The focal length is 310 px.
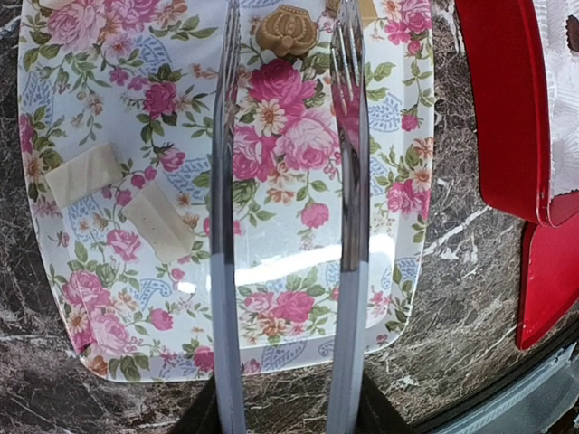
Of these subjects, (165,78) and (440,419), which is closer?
(165,78)

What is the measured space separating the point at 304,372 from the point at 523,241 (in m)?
0.215

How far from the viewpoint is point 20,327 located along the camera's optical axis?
15.0 cm

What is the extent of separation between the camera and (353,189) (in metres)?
0.072

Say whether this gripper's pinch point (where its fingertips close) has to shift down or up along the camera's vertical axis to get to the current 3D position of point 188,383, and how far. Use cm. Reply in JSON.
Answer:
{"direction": "down", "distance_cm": 6.0}

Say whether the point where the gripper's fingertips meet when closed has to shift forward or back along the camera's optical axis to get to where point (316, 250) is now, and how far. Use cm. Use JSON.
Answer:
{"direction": "forward", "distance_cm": 7.9}

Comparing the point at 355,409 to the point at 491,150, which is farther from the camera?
the point at 491,150

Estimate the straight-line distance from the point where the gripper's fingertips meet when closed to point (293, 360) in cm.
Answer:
9.3

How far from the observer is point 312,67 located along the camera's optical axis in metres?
0.142

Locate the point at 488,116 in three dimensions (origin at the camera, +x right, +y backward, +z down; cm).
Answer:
(13.2, -16.2, -6.5)

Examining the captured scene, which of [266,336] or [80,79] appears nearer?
[80,79]

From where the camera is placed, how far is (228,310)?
0.067m

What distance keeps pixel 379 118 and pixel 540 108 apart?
9.5cm

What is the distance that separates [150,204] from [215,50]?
7.8 centimetres

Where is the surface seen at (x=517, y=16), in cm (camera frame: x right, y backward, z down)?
(12.8, -11.0, -11.0)

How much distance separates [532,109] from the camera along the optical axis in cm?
12.6

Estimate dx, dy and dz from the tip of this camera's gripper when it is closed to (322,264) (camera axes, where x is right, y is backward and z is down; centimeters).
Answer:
(2.1, -8.3, -2.8)

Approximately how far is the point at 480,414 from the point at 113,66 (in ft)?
1.694

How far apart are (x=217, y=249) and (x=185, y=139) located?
88mm

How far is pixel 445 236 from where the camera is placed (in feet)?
0.640

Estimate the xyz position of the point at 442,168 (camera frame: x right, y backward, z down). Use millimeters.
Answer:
(103, -179, -32)

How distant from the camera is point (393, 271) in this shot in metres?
0.188

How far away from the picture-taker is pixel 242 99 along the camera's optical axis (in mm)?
140

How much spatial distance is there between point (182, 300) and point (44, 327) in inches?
4.08

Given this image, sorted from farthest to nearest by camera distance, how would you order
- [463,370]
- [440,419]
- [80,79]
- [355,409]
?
[440,419]
[463,370]
[80,79]
[355,409]

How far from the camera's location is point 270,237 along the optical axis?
163 mm

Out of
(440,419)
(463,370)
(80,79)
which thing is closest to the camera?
(80,79)
